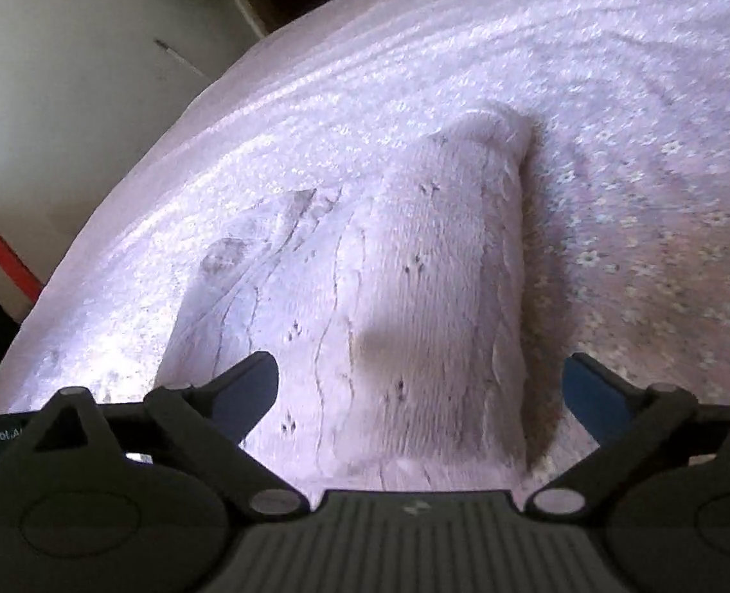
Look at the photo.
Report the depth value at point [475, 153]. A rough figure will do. 0.26 meters
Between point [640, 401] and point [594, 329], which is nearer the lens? Point [640, 401]
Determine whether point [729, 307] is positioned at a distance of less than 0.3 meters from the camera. Yes
